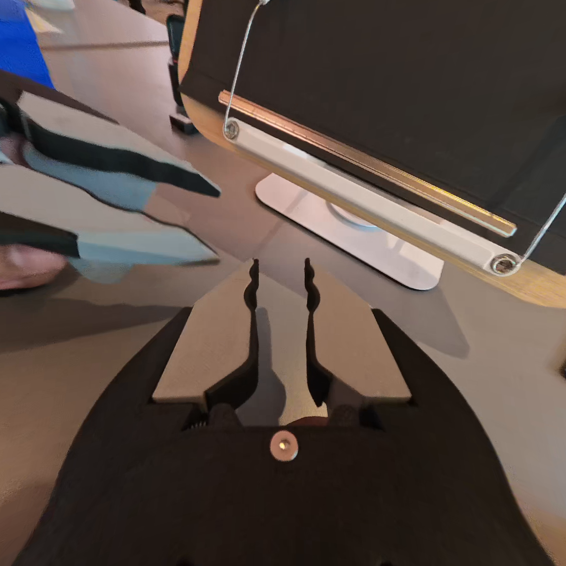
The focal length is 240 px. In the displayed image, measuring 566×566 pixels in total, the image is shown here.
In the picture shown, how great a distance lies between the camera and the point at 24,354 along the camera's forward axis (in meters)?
0.15

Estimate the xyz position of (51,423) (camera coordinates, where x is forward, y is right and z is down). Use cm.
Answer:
(13.2, -12.9, 7.9)

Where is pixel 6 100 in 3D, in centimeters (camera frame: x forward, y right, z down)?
(11.0, -12.8, -8.5)

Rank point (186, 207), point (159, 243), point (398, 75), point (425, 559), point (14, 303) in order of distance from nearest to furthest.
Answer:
point (425, 559) → point (159, 243) → point (398, 75) → point (14, 303) → point (186, 207)

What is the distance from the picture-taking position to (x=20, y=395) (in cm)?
13.8

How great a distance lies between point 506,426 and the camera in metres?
0.17

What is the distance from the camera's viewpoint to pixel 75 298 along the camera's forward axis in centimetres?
17.5

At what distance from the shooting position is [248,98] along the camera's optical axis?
17.3 centimetres

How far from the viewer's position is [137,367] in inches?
2.77

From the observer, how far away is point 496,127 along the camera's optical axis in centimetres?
13.3

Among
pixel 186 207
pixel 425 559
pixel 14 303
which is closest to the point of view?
pixel 425 559

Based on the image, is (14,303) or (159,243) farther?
(14,303)

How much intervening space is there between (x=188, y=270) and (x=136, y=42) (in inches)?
24.31

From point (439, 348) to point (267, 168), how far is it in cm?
20.7

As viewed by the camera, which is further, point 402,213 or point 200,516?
point 402,213

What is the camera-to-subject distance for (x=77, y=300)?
0.571 feet

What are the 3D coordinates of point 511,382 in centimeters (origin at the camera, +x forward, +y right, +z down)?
(19.6, 18.8, 8.2)

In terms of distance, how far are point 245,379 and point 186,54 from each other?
241 millimetres

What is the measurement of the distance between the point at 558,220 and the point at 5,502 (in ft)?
1.05

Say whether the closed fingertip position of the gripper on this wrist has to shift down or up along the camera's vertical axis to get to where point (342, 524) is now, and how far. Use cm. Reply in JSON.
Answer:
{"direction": "down", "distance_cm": 5.5}

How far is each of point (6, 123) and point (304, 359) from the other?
0.680 ft

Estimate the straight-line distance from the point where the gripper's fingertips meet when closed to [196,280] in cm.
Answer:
8.8

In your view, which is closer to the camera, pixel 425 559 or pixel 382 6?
pixel 425 559

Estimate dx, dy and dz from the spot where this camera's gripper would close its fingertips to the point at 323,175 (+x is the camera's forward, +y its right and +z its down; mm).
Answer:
(1, 27, -55)

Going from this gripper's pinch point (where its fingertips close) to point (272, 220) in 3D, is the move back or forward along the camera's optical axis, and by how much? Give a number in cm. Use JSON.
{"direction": "forward", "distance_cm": 10.7}

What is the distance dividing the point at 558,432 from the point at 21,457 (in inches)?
13.64

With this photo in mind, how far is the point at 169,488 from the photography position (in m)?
0.04
